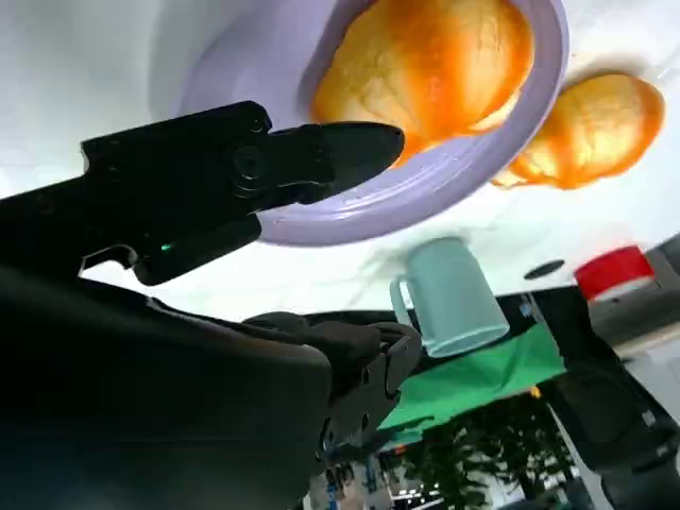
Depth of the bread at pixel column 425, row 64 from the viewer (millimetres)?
158 millimetres
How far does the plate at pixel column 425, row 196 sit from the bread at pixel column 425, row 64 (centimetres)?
14.0 centimetres
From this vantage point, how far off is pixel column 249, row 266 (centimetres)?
34.9 centimetres
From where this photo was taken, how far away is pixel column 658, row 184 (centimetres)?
41.7 centimetres
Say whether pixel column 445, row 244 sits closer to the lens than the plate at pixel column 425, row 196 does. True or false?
False
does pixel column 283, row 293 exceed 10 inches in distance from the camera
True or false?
True
